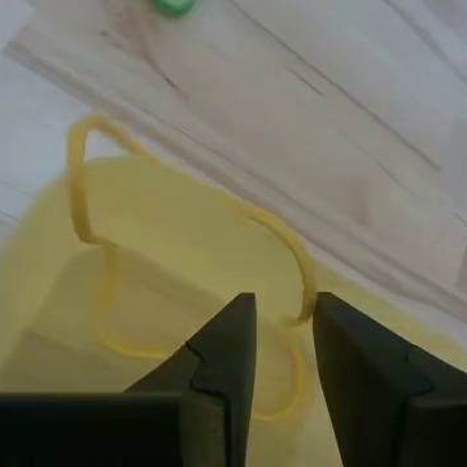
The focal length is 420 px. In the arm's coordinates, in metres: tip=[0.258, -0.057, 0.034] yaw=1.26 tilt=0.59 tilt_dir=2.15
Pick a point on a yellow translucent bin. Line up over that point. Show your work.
Yellow translucent bin: at (199, 254)
Going straight down, the gripper lands at: (216, 297)
Gap right in the image ~ -0.007 m
Gap up in the image ~ 0.016 m
Image right, in the arm's axes = (cos(yaw), sin(yaw)) = (cos(1.26), sin(1.26)) = (0.306, 0.952)
Image up, in the arm's axes = (-sin(yaw), cos(yaw)) = (-0.952, 0.306)
Move = gap right * image right + gap up * image up = -0.007 * (0.306, 0.952) + 0.016 * (-0.952, 0.306) = (-0.017, -0.002) m
Target = tip + move = (0.258, -0.057) + (-0.017, -0.002) = (0.241, -0.059) m
Distance to move = sqrt((-0.017)**2 + (-0.002)**2) = 0.017 m
Lined up already (within 0.02 m)? 0.017 < 0.02, so yes
